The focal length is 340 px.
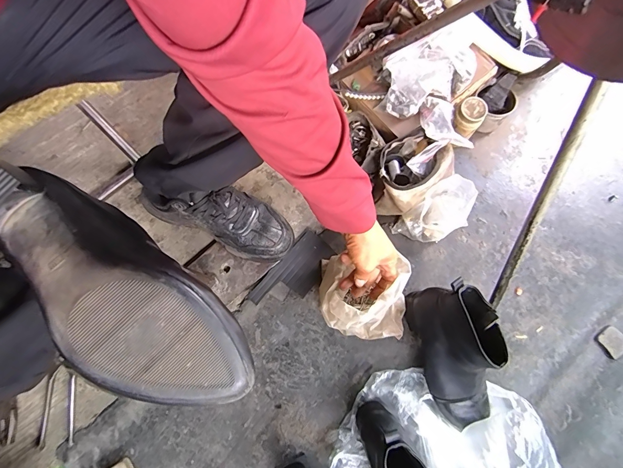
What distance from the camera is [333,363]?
552mm

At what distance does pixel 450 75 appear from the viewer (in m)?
0.573

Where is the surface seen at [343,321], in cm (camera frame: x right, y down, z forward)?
(4.5, 12.6, 48.1)

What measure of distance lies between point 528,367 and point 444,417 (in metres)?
0.167

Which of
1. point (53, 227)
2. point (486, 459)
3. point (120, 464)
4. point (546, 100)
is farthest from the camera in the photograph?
point (546, 100)

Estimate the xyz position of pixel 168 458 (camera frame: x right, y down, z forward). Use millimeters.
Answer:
(-219, 343, 512)

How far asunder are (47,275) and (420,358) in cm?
51.5

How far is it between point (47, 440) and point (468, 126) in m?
0.845

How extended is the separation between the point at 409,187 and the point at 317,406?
37.4cm

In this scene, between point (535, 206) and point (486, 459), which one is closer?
point (535, 206)

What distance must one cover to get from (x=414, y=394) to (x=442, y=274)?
0.667 feet

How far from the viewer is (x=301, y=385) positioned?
1.785ft

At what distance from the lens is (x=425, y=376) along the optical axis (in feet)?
1.731

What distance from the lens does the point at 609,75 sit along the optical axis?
0.260 metres

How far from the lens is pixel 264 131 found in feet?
0.938

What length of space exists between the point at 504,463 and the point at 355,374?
22.0 centimetres

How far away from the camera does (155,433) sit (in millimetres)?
521

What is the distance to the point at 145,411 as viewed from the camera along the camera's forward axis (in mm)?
530

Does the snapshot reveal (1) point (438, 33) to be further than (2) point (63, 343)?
Yes

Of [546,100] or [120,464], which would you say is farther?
[546,100]

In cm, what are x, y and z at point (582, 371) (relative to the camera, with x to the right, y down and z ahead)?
(44.7, 22.7, 55.3)

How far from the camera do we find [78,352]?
19.4cm

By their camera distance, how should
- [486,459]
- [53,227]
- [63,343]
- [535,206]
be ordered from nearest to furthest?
[63,343] < [53,227] < [535,206] < [486,459]
